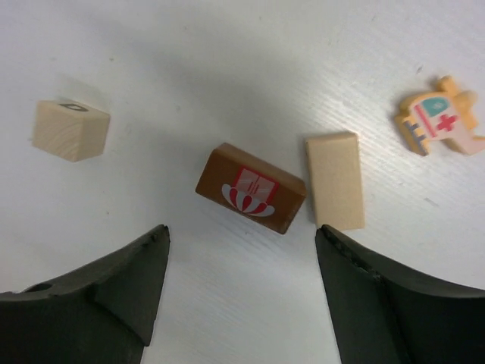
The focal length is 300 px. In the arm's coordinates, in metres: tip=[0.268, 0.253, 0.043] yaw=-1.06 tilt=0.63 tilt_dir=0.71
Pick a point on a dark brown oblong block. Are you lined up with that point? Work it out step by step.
Dark brown oblong block: pixel (238, 181)
Going straight down, the gripper lands at: (249, 213)
Error right in the image ≈ -0.006 m
Error up in the image ≈ 0.020 m
Image right, in the arm's axes = (cos(yaw), sin(yaw)) = (cos(-1.06), sin(-1.06)) = (0.489, -0.872)
Image up, in the arm's axes = (-sin(yaw), cos(yaw)) = (0.872, 0.489)
Move = error right × image right + error up × image up = -0.006 × (0.489, -0.872) + 0.020 × (0.872, 0.489) = (0.015, 0.015) m
Goal = tip + move = (0.268, 0.253) + (0.015, 0.015) = (0.283, 0.268) m
Length of the move = √(0.015² + 0.015²) = 0.021 m
Lined up (within 0.02 m)? 0.021 ≥ 0.02, so no
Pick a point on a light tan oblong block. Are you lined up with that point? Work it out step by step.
Light tan oblong block: pixel (334, 161)
Going straight down, the gripper lands at: (249, 213)
Error right in the image ≈ 0.048 m
Error up in the image ≈ 0.029 m
Image right, in the arm's axes = (cos(yaw), sin(yaw)) = (cos(-1.06), sin(-1.06)) = (0.489, -0.872)
Image up, in the arm's axes = (-sin(yaw), cos(yaw)) = (0.872, 0.489)
Move = error right × image right + error up × image up = 0.048 × (0.489, -0.872) + 0.029 × (0.872, 0.489) = (0.049, -0.028) m
Goal = tip + move = (0.268, 0.253) + (0.049, -0.028) = (0.317, 0.225) m
Length of the move = √(0.049² + (-0.028)²) = 0.056 m
Lined up (within 0.02 m)? 0.056 ≥ 0.02, so no
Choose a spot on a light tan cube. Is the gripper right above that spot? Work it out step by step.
Light tan cube: pixel (71, 129)
Going straight down, the gripper lands at: (249, 213)
Error right in the image ≈ -0.105 m
Error up in the image ≈ 0.050 m
Image right, in the arm's axes = (cos(yaw), sin(yaw)) = (cos(-1.06), sin(-1.06)) = (0.489, -0.872)
Image up, in the arm's axes = (-sin(yaw), cos(yaw)) = (0.872, 0.489)
Move = error right × image right + error up × image up = -0.105 × (0.489, -0.872) + 0.050 × (0.872, 0.489) = (-0.008, 0.116) m
Goal = tip + move = (0.268, 0.253) + (-0.008, 0.116) = (0.260, 0.369) m
Length of the move = √((-0.008)² + 0.116²) = 0.116 m
Lined up (within 0.02 m)? 0.116 ≥ 0.02, so no
